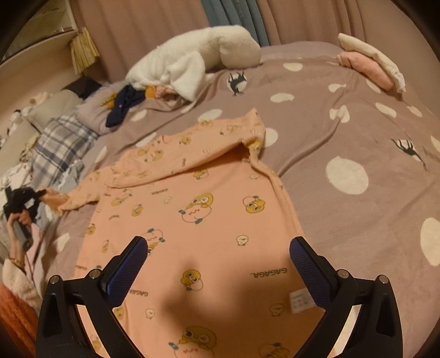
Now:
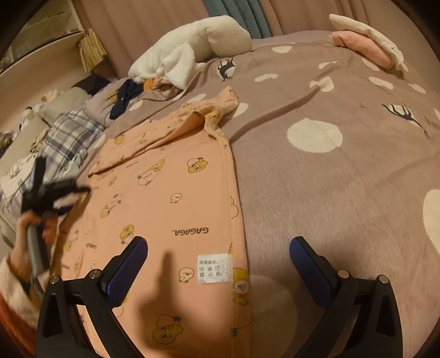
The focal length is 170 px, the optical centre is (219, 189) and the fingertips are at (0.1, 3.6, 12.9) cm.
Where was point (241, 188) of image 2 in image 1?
[302, 228]
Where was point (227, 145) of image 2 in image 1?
[283, 186]
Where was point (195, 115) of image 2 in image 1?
[237, 145]
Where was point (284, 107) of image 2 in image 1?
[318, 144]
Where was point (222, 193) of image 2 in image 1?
[290, 234]
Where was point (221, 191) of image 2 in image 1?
[287, 232]
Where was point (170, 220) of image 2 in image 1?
[243, 263]
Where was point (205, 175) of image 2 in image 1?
[266, 215]
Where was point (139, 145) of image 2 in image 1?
[165, 168]
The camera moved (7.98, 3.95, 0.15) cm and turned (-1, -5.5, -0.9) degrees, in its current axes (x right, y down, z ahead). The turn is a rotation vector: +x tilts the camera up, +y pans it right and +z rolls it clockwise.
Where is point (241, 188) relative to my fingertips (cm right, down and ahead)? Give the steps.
Same point in image 1: (302, 228)
Lens distortion: too large to triangulate
Depth by eye ≈ 14.4 cm
Right of the camera = (x - centre x) * depth / focal length = (241 - 219) * 14.4 / 170 = 1.9 cm
Down from the camera = (y - centre y) * depth / focal length = (188 - 189) * 14.4 / 170 = -0.1 cm
From the fingertips = (right, down, depth) - fingertips = (1.9, -0.1, 14.4) - (0.1, 3.6, 12.9) = (1.8, -3.7, 1.5) cm
Would closing now pinch that exact spot? no
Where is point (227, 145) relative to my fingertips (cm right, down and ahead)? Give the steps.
Same point in image 1: (283, 186)
Lens distortion: small
With the camera's turn undone = (283, 186) rotated by (1, 5.5, 0.9) degrees = (302, 184)
Shift in x = 302 - 227 = 75 px
Pixels from centre = 302 - 219 = 83 px
Depth = (focal length * move right - pixels from centre * move ahead) / shift = (170 * 7.98 - 83 * 0.15) / 75 = (1356.6 - 12.45) / 75 = 1344.15 / 75 = 17.9 cm
Right of the camera = (x - centre x) * depth / focal length = (227 - 219) * 17.9 / 170 = 0.8 cm
Down from the camera = (y - centre y) * depth / focal length = (145 - 189) * 17.9 / 170 = -4.6 cm
From the fingertips = (right, down, depth) - fingertips = (0.8, -4.6, 17.9) - (0.1, 3.6, 12.9) = (0.7, -8.2, 5.0) cm
Would closing now pinch that exact spot? no
